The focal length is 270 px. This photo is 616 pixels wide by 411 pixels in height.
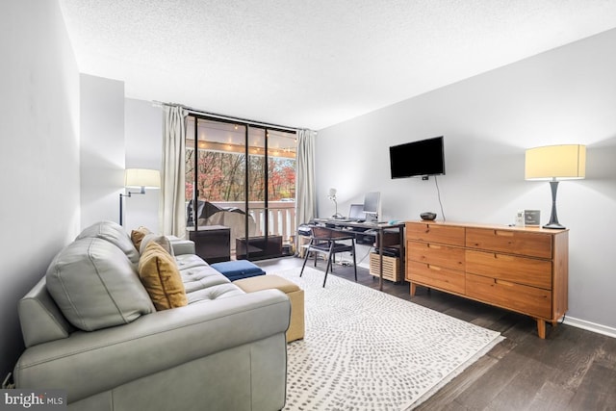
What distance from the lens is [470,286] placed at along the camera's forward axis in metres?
2.53

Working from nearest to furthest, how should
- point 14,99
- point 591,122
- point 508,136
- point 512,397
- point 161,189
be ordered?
point 14,99 → point 512,397 → point 591,122 → point 508,136 → point 161,189

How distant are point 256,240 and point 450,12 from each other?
3974mm

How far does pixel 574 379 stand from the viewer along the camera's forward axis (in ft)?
5.34

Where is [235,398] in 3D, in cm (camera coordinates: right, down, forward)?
(-32, 84, 119)

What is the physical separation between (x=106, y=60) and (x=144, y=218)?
1985 mm

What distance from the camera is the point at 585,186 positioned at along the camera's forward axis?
7.50 feet

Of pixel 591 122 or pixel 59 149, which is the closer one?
pixel 59 149

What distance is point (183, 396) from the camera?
107 cm

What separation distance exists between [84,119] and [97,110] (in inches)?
7.3

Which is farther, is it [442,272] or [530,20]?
[442,272]

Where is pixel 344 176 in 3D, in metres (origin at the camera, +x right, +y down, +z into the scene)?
(0.63, -0.50, 4.74)

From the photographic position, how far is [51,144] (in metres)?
1.71

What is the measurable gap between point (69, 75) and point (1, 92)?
1694mm

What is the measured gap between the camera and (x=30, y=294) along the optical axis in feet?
3.02

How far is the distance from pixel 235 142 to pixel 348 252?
8.74 feet

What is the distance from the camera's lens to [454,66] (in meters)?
2.77

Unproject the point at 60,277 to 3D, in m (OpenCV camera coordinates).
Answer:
(-0.86, 0.25, 0.94)

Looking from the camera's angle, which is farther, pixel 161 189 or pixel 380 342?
pixel 161 189

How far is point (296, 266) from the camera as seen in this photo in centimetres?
433

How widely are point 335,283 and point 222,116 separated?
10.1 feet

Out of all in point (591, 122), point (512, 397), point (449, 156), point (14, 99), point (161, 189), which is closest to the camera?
point (14, 99)

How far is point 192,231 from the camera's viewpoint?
3.88m
